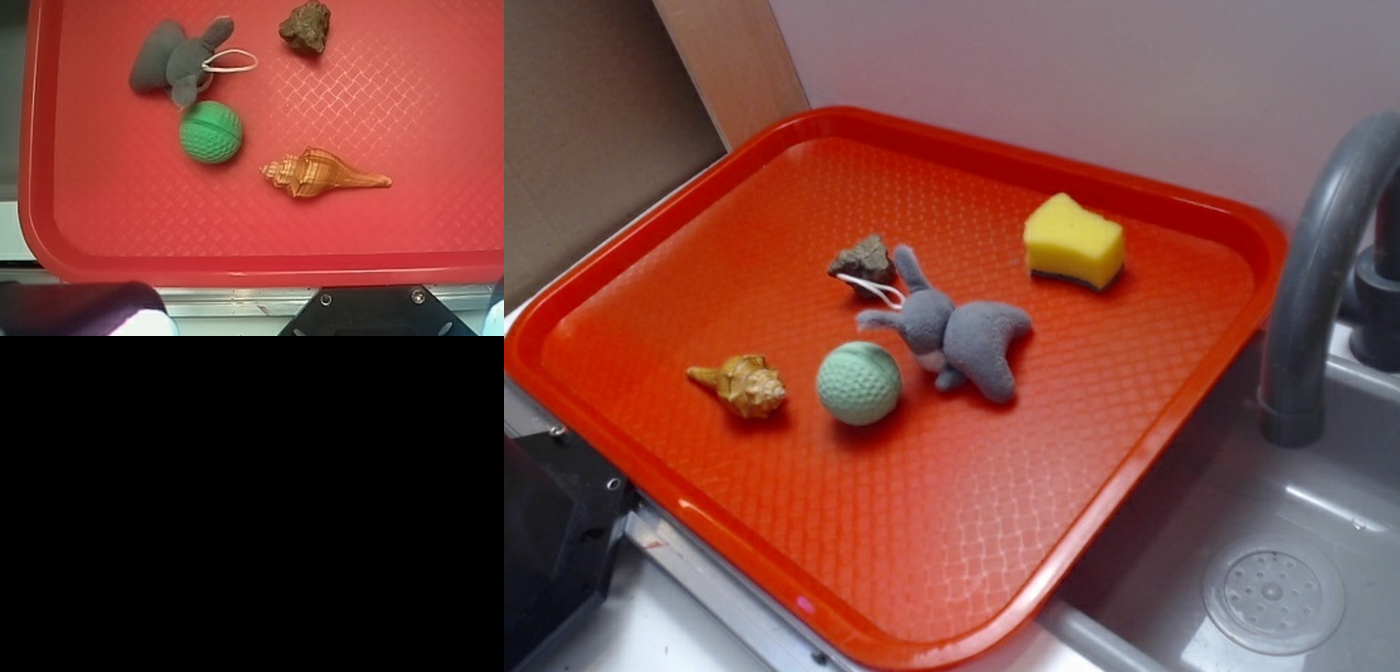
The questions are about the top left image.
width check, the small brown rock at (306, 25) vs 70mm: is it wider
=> no
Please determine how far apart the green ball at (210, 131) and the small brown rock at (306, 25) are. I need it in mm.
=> 91mm
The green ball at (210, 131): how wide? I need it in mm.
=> 39mm
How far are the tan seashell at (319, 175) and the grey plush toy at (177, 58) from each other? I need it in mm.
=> 115mm
